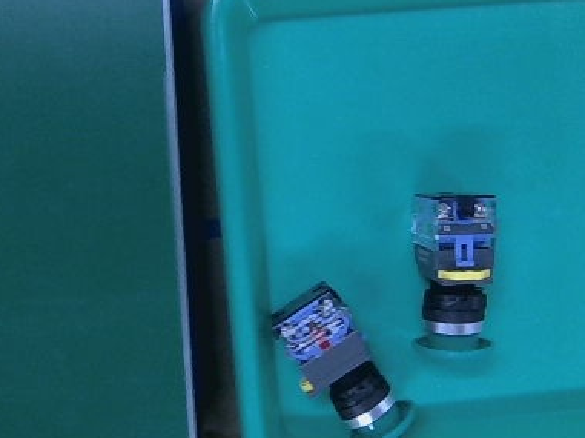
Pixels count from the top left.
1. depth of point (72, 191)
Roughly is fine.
About 11 in.
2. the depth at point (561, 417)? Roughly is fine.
About 15 in.
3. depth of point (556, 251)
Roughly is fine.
About 14 in.
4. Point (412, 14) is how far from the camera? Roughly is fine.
About 14 in.
